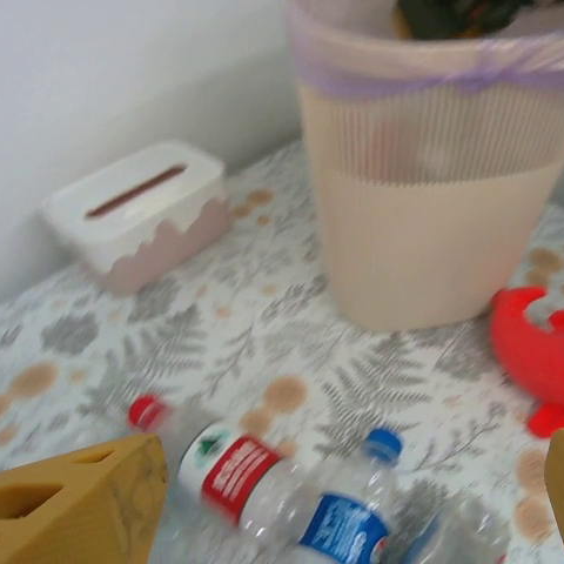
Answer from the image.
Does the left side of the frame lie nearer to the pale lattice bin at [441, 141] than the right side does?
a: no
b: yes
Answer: a
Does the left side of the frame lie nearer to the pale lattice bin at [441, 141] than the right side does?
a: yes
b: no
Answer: b
